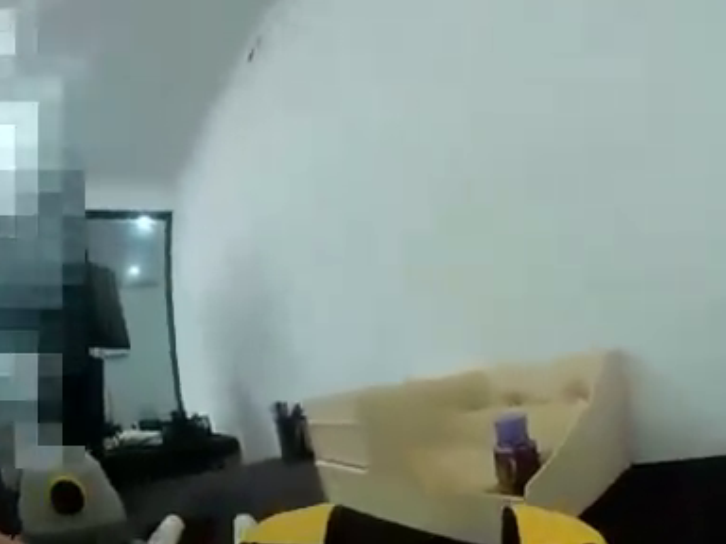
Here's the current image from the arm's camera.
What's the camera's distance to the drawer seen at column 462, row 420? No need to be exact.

45 cm

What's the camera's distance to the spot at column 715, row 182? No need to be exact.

30 cm

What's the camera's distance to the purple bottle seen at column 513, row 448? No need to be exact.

28 cm

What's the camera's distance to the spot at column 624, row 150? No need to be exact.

39 cm

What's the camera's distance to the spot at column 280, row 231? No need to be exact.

112 cm

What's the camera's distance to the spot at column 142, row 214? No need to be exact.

259 cm

